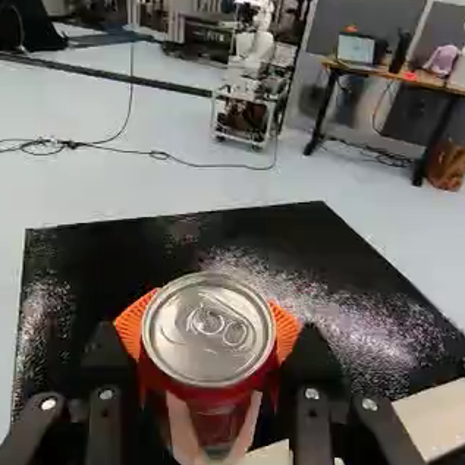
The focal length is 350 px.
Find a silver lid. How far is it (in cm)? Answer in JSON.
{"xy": [206, 307], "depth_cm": 16.5}
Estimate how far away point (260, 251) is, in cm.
49.2
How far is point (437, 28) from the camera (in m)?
2.643
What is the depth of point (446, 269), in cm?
193.8
